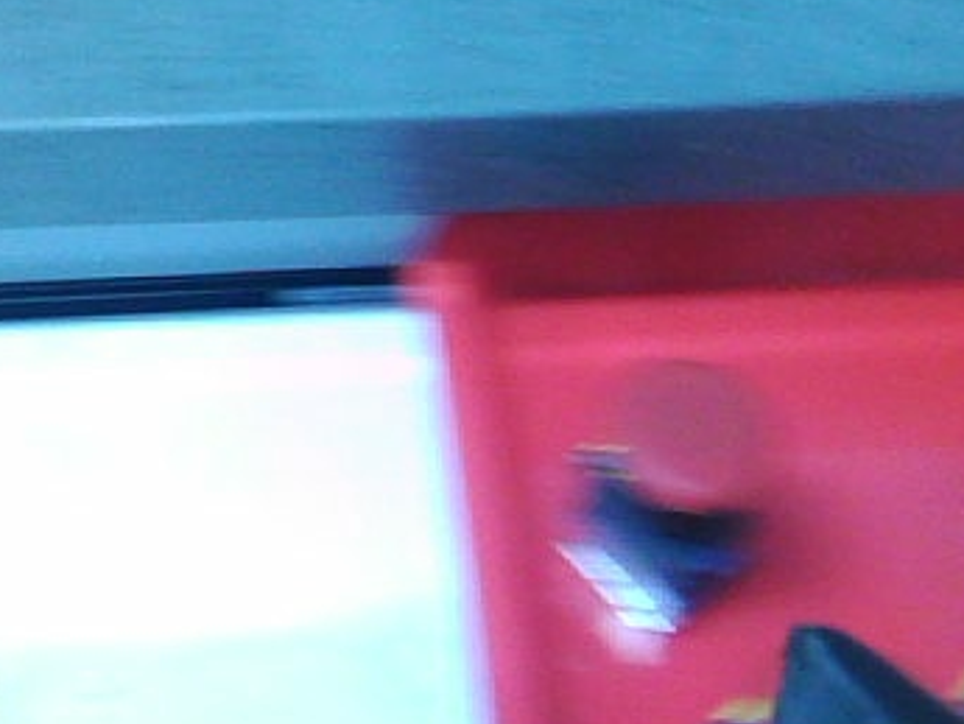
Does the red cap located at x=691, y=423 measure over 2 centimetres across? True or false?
true
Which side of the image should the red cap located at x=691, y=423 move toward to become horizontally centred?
left
